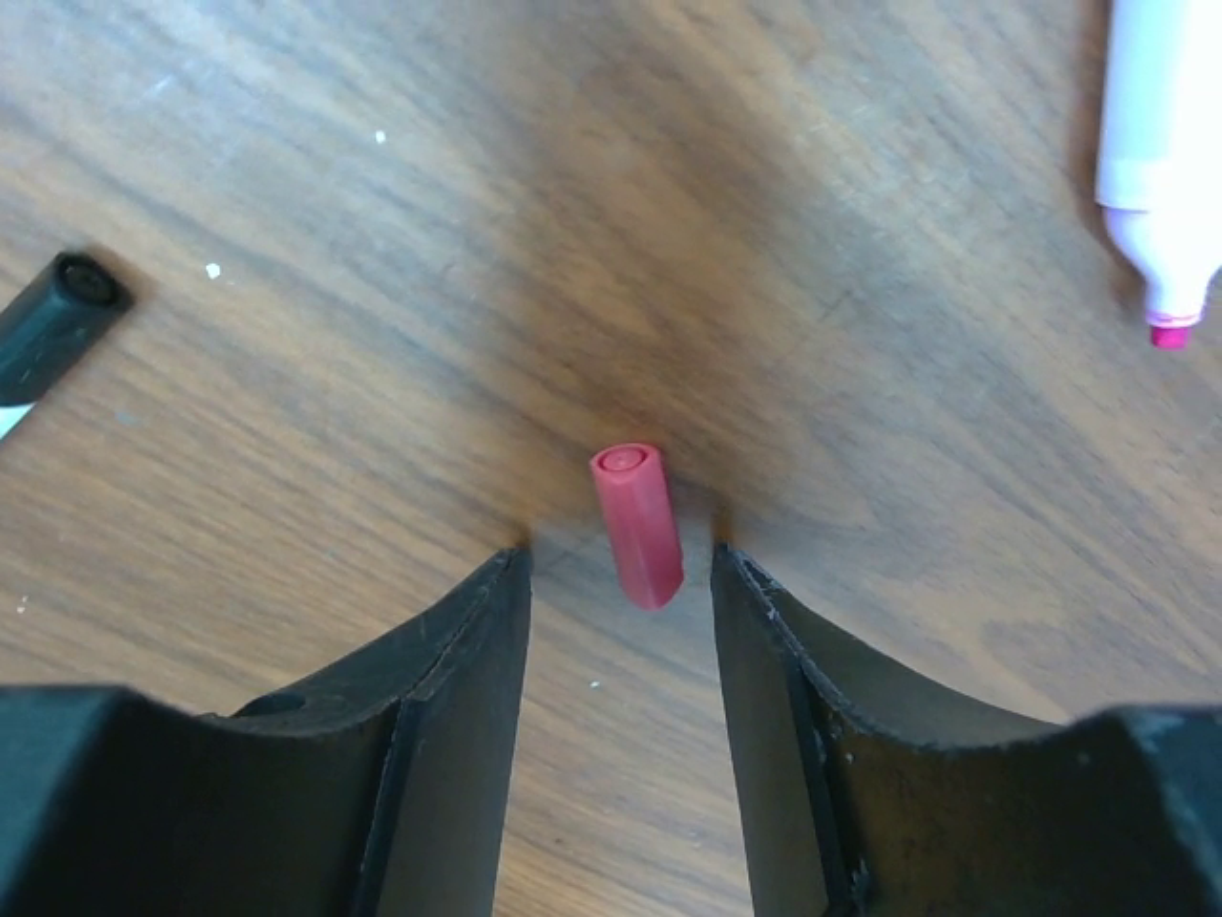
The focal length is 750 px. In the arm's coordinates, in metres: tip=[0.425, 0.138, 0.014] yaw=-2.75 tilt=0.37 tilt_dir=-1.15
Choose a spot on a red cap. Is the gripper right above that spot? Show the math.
Red cap: pixel (631, 478)
Spot straight below the gripper: (618, 560)
Offset right in the image ≈ 0.003 m
Offset up in the image ≈ 0.023 m
Image right, in the arm's axes = (cos(yaw), sin(yaw)) = (cos(-2.75), sin(-2.75)) = (-0.924, -0.382)
Image up, in the arm's axes = (-sin(yaw), cos(yaw)) = (0.382, -0.924)
Move = offset right · image right + offset up · image up = 0.003 · (-0.924, -0.382) + 0.023 · (0.382, -0.924) = (0.006, -0.022) m
Goal = tip + move = (0.425, 0.138) + (0.006, -0.022) = (0.431, 0.116) m
Length of the move = √(0.006² + (-0.022)²) = 0.023 m
Lined up (within 0.02 m)? 0.023 ≥ 0.02, so no
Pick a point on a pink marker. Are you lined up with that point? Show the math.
Pink marker: pixel (1159, 144)
Spot straight below the gripper: (618, 560)
Offset right in the image ≈ 0.072 m
Offset up in the image ≈ 0.078 m
Image right, in the arm's axes = (cos(yaw), sin(yaw)) = (cos(-2.75), sin(-2.75)) = (-0.924, -0.382)
Image up, in the arm's axes = (-sin(yaw), cos(yaw)) = (0.382, -0.924)
Move = offset right · image right + offset up · image up = 0.072 · (-0.924, -0.382) + 0.078 · (0.382, -0.924) = (-0.037, -0.100) m
Goal = tip + move = (0.425, 0.138) + (-0.037, -0.100) = (0.388, 0.038) m
Length of the move = √((-0.037)² + (-0.100)²) = 0.107 m
Lined up (within 0.02 m)? 0.107 ≥ 0.02, so no
